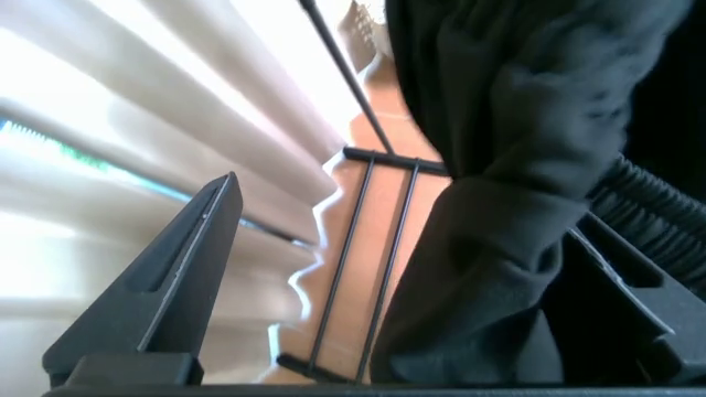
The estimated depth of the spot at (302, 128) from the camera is 112.1 centimetres.
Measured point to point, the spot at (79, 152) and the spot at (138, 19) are 22.0 centimetres apart.
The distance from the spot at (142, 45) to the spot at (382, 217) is 88.1 centimetres.
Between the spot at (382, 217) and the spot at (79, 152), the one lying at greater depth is the spot at (382, 217).
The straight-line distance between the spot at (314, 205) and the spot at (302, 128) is 30.2 centimetres.
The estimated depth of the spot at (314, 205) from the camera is 129.9 centimetres.
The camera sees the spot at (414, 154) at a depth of 128.4 centimetres.
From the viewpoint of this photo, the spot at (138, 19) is 54.8 centimetres away.
